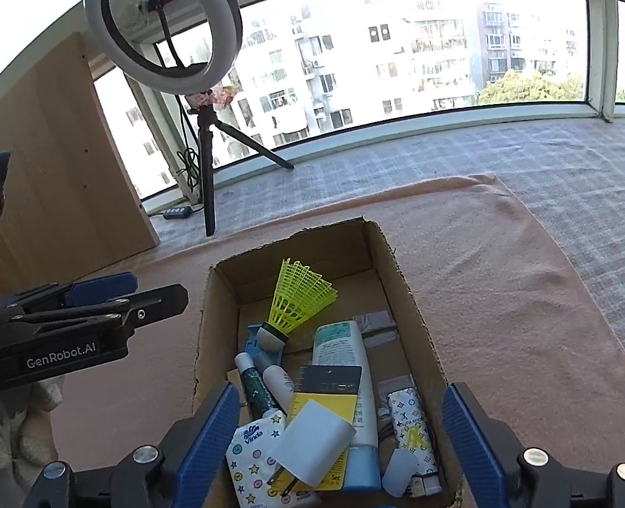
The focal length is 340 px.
Work out how far the spot at x=352, y=469 is from the camera's viewpoint. Round it.
=> About 7 inches from the camera.
How much extra depth does the glitter glue stick at x=254, y=389 have over the white charger plug at x=316, y=444? Round it.
=> Approximately 3 inches.
Find the distance between the yellow shuttlecock at x=302, y=300 and the camera. Round it.
=> Roughly 11 inches from the viewpoint.
need distance the tissue pack at x=257, y=472 to the pale tube at x=365, y=415
Round it.
=> roughly 3 inches
Has the pale tube at x=365, y=415 got more than 14 inches of space between it and the camera?
=> no
Depth reading at the tissue pack at x=257, y=472? Round it.
=> 8 inches from the camera.
